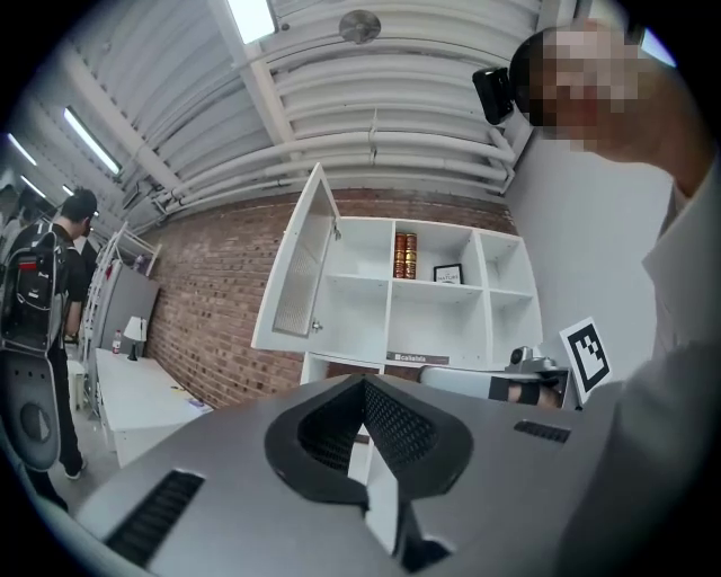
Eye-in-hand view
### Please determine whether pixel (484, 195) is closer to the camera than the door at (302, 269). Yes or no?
no

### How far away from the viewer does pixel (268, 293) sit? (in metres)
0.373 metres

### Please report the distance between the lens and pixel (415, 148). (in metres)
0.984 metres

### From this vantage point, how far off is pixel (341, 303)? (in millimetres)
888 millimetres

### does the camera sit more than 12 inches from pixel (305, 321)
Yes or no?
yes

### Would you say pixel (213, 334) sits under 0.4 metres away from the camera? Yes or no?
no

